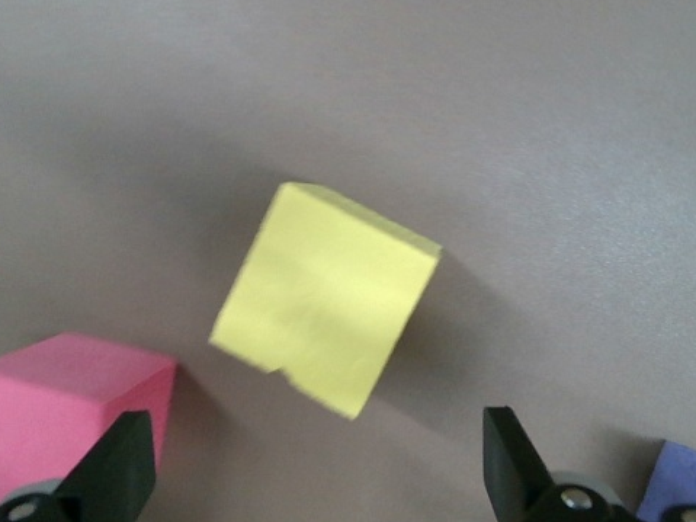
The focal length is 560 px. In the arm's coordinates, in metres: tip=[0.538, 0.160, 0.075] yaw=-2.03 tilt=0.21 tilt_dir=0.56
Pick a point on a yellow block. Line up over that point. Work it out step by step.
Yellow block: pixel (332, 281)
Where the gripper would land: (335, 391)
Offset right in the image: about 0.000 m
Offset up in the image: about 0.037 m
Image right, in the arm's axes = (cos(yaw), sin(yaw)) = (cos(-2.03), sin(-2.03)) = (-0.443, -0.896)
Image up, in the arm's axes = (-sin(yaw), cos(yaw)) = (0.896, -0.443)
Move = offset right * image right + offset up * image up = 0.000 * (-0.443, -0.896) + 0.037 * (0.896, -0.443) = (0.033, -0.016) m
Goal = tip + move = (0.538, 0.160) + (0.033, -0.016) = (0.571, 0.144) m
Length of the move = sqrt(0.033^2 + (-0.016)^2) = 0.037 m
Lined up already (within 0.02 m)? 0.037 >= 0.02, so no
